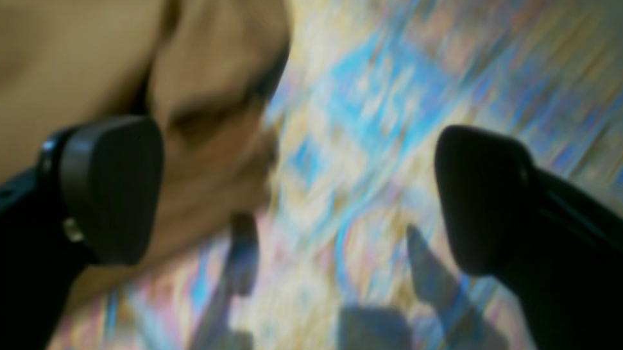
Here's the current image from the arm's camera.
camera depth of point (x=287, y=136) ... 243 mm.
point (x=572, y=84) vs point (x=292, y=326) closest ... Point (x=292, y=326).
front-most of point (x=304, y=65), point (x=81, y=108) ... Point (x=81, y=108).
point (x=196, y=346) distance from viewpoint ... 193 mm.
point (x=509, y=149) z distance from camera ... 71 mm.
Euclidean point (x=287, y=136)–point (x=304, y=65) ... 61 mm.
